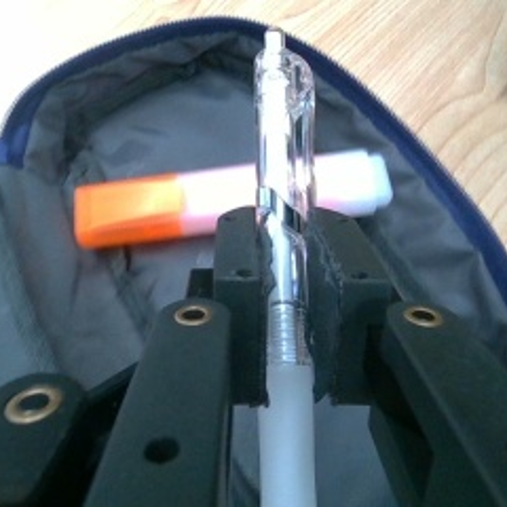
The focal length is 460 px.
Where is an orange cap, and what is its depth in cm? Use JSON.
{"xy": [127, 210], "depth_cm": 17.2}
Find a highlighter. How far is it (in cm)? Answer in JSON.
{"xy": [165, 205], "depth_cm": 17.2}
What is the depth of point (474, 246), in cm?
16.9
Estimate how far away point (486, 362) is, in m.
0.065
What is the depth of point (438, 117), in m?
0.226
